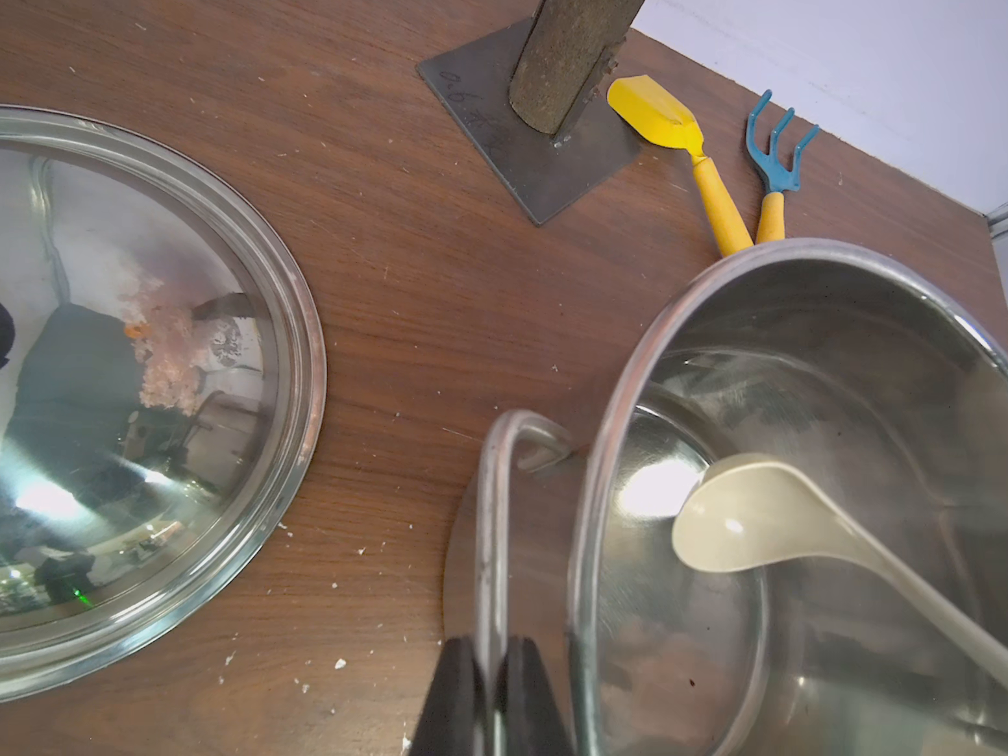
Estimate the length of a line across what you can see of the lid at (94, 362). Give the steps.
Physical size ≈ 27.3 cm
Edges: (94, 122), (94, 669)
Apparent size = 669 - 122 = 547 px
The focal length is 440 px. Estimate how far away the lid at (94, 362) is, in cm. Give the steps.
Depth = focal length × physical size / apparent size = 440 × 27.3 / 547 = 22.0 cm
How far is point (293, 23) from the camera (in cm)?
33.2
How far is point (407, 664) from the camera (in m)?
0.24
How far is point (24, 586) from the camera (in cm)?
19.3
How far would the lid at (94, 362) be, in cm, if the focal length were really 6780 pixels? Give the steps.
Depth = focal length × physical size / apparent size = 6780 × 27.3 / 547 = 338.4 cm
